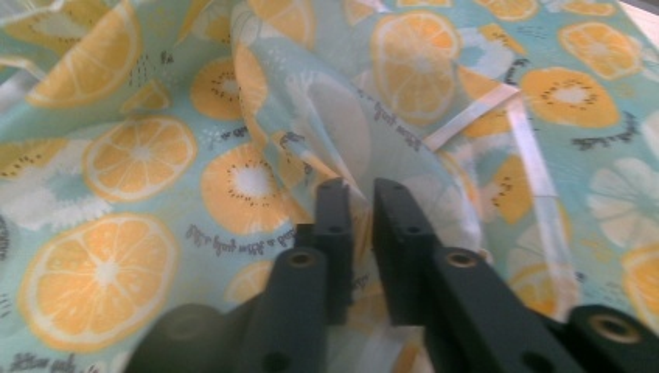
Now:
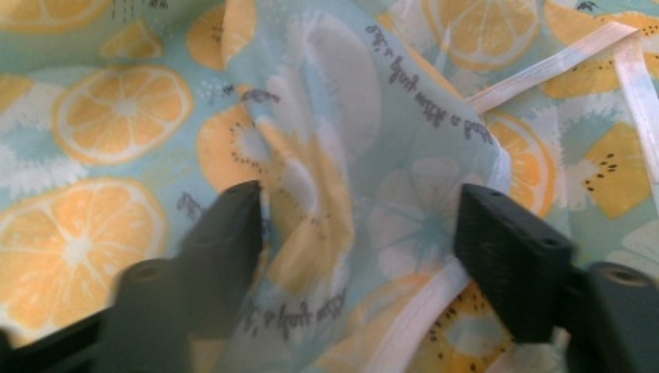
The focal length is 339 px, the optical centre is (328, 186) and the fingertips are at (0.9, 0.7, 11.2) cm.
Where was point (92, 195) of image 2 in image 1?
[117, 227]
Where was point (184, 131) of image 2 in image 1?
[189, 172]
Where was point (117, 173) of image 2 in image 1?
[136, 209]
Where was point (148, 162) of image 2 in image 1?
[161, 200]
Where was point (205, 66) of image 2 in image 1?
[206, 115]
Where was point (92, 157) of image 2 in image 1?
[115, 195]
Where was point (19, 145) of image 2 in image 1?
[58, 188]
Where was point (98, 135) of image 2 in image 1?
[119, 177]
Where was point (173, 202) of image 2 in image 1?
[182, 233]
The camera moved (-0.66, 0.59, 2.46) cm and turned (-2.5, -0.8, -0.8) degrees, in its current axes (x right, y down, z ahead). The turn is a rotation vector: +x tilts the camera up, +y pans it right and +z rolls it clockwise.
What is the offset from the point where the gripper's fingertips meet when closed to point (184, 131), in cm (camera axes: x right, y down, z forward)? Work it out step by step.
Same point in image 1: (189, 172)
Lens distortion: small
Corrected for the turn = (189, 172) rotated by (2.5, 0.8, 0.8) degrees = (194, 155)
Parallax in y = 155 - 131 = 24 px
Pixels from centre = 155 - 186 = -31 px
Depth = (focal length · move down - pixels from centre · move ahead) / parallax = (339 · 0.59 - (-31) · 2.46) / 24 = (200.01 - (-76.26)) / 24 = 276.27 / 24 = 11.5 cm
Right of the camera = (x - centre x) · depth / focal length = (184 - 328) · 11.5 / 339 = -4.9 cm
Down from the camera = (y - centre y) · depth / focal length = (131 - 186) · 11.5 / 339 = -1.9 cm
Offset = (right, down, depth) - fingertips = (-4.9, -1.9, 11.5) - (0.9, 0.7, 11.2) = (-5.8, -2.6, 0.3) cm
Between the fingers? no
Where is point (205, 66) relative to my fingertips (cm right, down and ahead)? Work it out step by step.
Same point in image 1: (206, 115)
Lens distortion: small
Corrected for the turn = (206, 115) rotated by (2.5, 0.8, 0.8) degrees = (211, 98)
Parallax in y = 98 - 66 = 32 px
Pixels from centre = 98 - 186 = -88 px
Depth = (focal length · move down - pixels from centre · move ahead) / parallax = (339 · 0.59 - (-88) · 2.46) / 32 = (200.01 - (-216.48)) / 32 = 416.49 / 32 = 13.0 cm
Right of the camera = (x - centre x) · depth / focal length = (205 - 328) · 13.0 / 339 = -4.7 cm
Down from the camera = (y - centre y) · depth / focal length = (66 - 186) · 13.0 / 339 = -4.6 cm
Offset = (right, down, depth) - fingertips = (-4.7, -4.6, 13.0) - (0.9, 0.7, 11.2) = (-5.6, -5.3, 1.8) cm
Between the fingers? no
